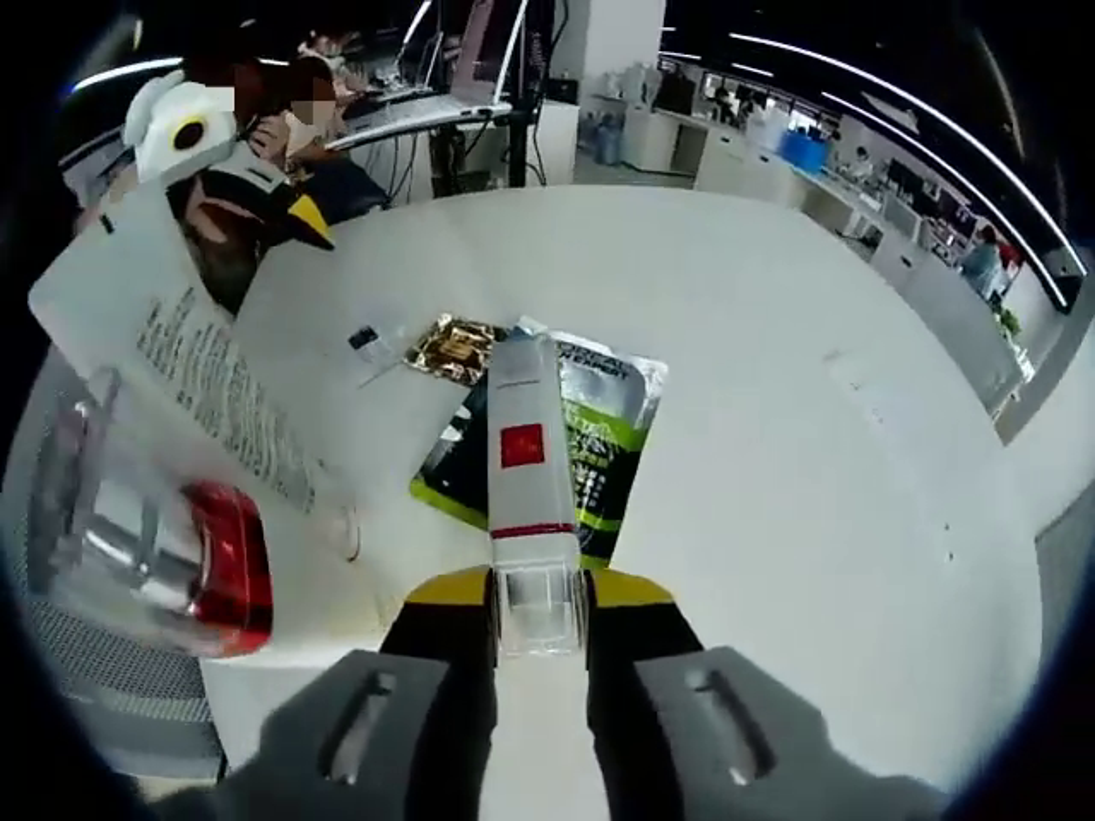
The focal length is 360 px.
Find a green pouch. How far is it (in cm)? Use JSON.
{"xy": [601, 448], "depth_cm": 20.9}
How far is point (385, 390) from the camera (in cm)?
22.9
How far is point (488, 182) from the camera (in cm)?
177.4
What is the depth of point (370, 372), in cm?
23.9
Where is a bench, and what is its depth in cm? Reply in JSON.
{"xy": [804, 443], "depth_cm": 22.3}
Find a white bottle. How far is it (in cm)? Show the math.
Location: (527, 496)
Opposite edges: (488, 495), (573, 491)
Apparent span = √((573 − 488)² + (495 − 491)²) = 85 px
Physical span ≈ 2.7 cm
Distance from the camera = focal length × physical span ÷ apparent span = 360 × 2.7 ÷ 85 = 11.4 cm
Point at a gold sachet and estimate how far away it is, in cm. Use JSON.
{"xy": [452, 346], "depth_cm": 25.6}
